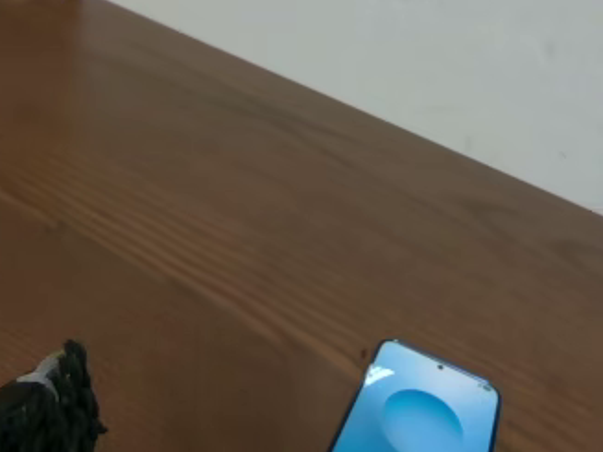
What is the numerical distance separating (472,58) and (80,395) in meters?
0.540

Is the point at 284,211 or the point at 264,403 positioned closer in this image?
the point at 264,403

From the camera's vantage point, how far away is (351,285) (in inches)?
15.69

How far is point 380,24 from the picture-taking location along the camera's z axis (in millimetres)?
588

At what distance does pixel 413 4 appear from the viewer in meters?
0.565

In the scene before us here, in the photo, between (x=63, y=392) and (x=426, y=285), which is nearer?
(x=63, y=392)

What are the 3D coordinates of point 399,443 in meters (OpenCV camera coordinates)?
(0.048, 0.106, 0.295)

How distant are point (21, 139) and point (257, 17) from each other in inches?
11.68

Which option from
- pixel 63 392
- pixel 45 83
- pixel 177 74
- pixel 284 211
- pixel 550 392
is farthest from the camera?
pixel 177 74

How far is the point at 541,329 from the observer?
0.408 m

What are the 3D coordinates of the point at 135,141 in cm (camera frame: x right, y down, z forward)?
(-12.8, -6.7, 47.8)

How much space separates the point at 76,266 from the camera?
354 millimetres

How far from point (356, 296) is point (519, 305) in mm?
126

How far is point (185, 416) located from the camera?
0.958 ft

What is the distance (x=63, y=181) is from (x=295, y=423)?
22.9 cm

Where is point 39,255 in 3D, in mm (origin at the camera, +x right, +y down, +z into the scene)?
(-146, 16, 354)

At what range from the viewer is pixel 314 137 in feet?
1.830

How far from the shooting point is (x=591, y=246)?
0.522 metres

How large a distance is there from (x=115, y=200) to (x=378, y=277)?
18.4 cm

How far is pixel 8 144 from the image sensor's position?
432 millimetres

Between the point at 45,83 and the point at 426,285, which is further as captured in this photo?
the point at 45,83

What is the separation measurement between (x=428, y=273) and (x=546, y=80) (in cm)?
25.0

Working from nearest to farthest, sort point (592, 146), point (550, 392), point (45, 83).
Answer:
point (550, 392) < point (45, 83) < point (592, 146)
